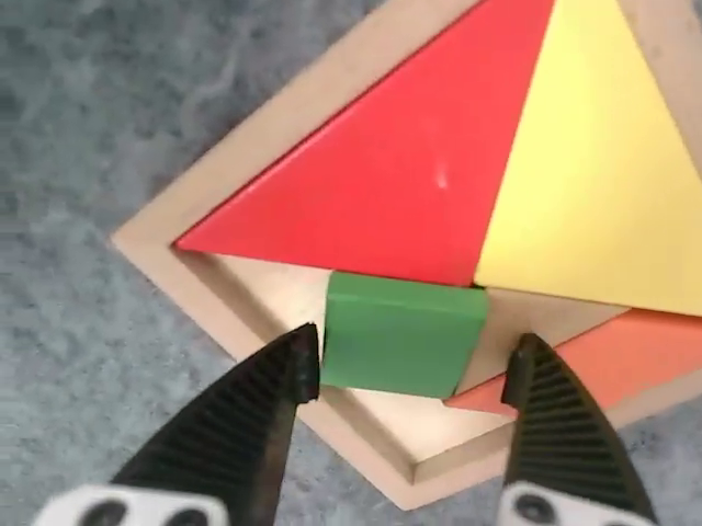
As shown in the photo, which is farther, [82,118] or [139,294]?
[139,294]

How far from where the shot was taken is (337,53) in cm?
9.3

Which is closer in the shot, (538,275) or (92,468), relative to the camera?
(538,275)

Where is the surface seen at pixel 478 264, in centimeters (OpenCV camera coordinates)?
(2.7, 0.0, 11.3)

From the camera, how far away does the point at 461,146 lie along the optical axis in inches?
3.92

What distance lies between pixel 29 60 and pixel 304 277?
76 mm

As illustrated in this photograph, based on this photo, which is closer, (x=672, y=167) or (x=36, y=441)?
(x=672, y=167)

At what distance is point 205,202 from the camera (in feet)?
0.36

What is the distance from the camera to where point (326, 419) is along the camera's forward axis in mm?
140

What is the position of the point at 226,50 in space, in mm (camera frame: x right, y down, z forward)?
(-28, -44, 102)

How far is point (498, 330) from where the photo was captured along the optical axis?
0.12 metres

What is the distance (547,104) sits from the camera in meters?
0.10

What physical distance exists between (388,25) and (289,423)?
0.08 meters

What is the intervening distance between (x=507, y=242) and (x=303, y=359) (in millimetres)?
53

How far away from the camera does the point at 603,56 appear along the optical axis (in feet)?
0.30

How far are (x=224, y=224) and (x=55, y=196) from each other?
45mm

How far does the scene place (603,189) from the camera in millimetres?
103

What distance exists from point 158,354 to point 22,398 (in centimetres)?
5.1

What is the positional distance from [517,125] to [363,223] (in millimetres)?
37

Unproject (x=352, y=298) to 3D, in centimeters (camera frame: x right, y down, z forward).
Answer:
(-0.2, 0.8, 11.2)

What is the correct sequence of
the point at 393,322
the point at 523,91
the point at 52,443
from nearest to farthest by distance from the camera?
1. the point at 523,91
2. the point at 393,322
3. the point at 52,443

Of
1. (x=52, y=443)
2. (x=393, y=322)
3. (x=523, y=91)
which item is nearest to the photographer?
(x=523, y=91)

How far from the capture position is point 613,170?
0.332 ft
